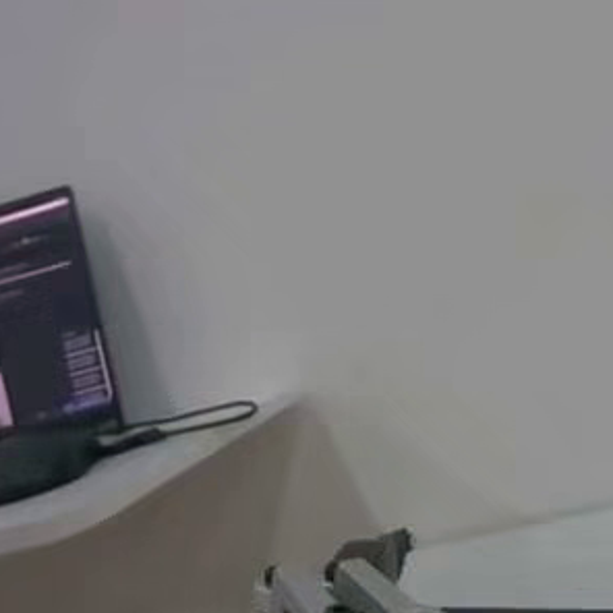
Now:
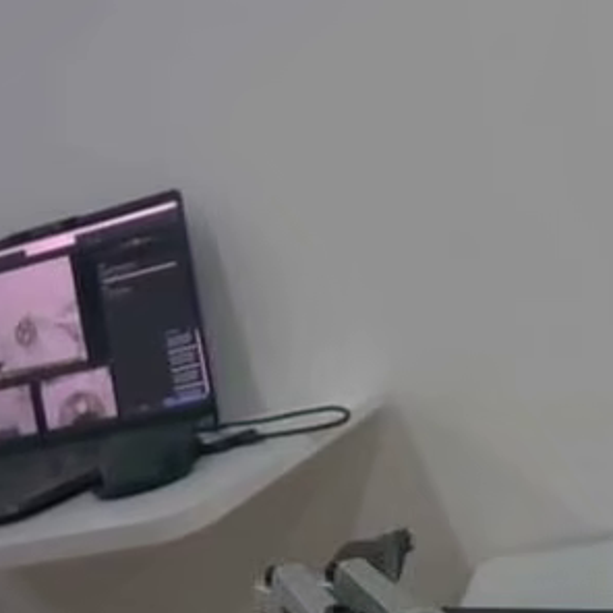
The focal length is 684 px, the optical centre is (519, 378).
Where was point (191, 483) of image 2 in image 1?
[85, 484]
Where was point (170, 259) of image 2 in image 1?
[64, 259]
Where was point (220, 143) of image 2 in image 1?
[113, 137]
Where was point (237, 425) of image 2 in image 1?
[140, 426]
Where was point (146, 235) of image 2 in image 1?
[35, 234]
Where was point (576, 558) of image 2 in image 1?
[498, 542]
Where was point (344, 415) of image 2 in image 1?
[252, 408]
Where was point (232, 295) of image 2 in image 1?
[134, 294]
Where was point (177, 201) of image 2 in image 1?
[68, 198]
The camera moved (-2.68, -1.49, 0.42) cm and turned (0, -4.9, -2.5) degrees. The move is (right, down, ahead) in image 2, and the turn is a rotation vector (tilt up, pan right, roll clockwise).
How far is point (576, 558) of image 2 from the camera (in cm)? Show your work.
In image 1: (498, 542)
Lens distortion: small
Without the rotation = (498, 542) rotated by (0, 4.9, 2.5) degrees = (549, 542)
Parallax in x = 549 - 576 = -27 px
Pixels from centre = 549 - 519 = 30 px
Depth = (focal length × move right - pixels from centre × move ahead) / parallax = (684 × (-2.68) - 30 × 0.42) / (-27) = (-1833.12 - 12.6) / (-27) = -1845.72 / (-27) = 68.4 cm
